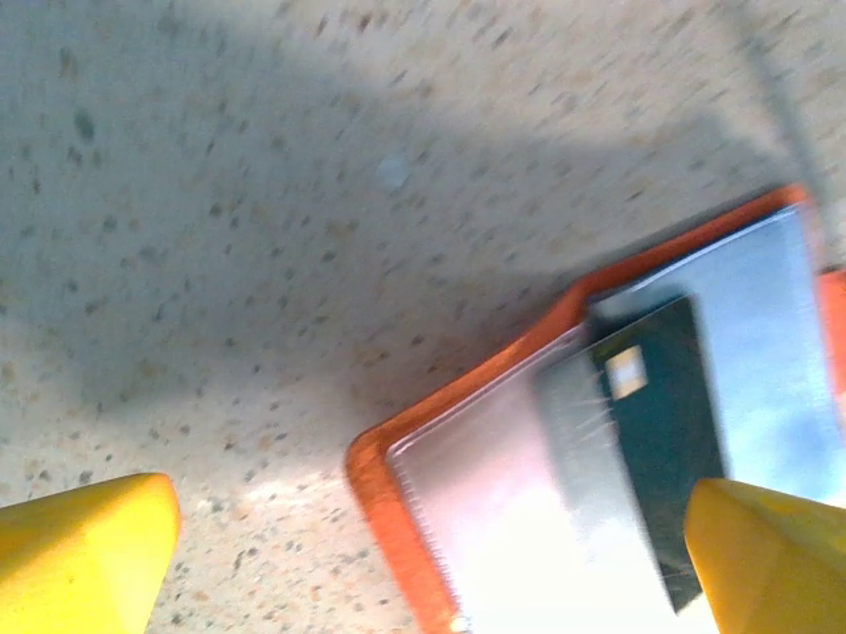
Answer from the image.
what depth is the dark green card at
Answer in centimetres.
It's roughly 13.0 cm from the lens.

